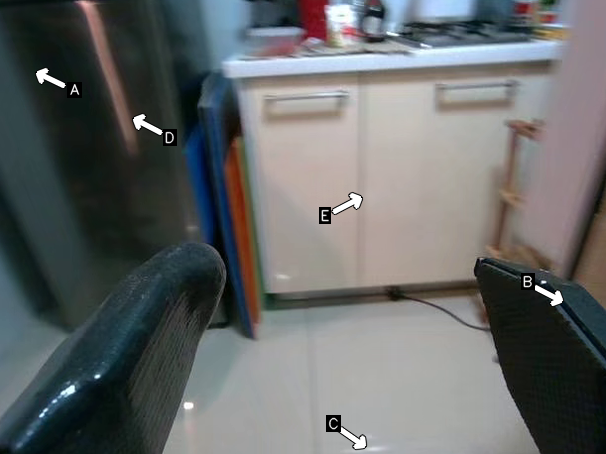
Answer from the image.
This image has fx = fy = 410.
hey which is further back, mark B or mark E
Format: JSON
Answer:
{"estimate": "mark E"}
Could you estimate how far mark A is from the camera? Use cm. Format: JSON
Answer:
{"estimate_cm": 88.3}
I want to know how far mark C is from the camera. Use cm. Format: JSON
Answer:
{"estimate_cm": 87.7}
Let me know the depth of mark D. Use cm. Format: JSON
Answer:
{"estimate_cm": 90.3}
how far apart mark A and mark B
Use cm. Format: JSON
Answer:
{"estimate_cm": 107.7}
